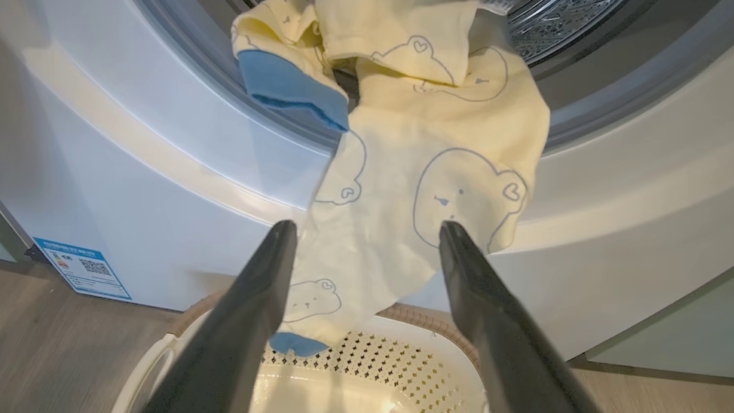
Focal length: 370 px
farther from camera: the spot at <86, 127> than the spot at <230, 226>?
no
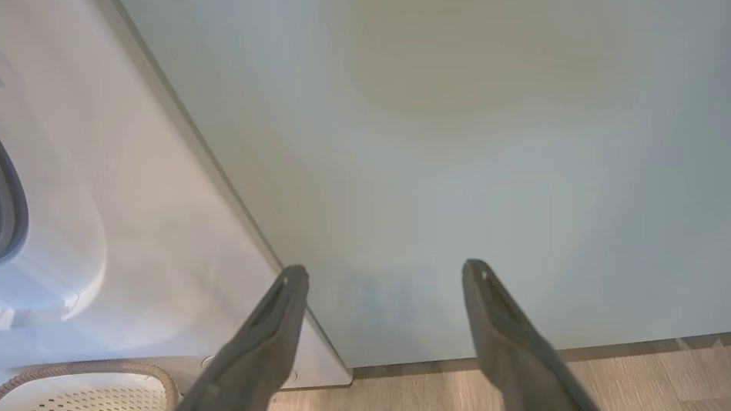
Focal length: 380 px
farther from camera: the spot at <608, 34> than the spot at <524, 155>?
no
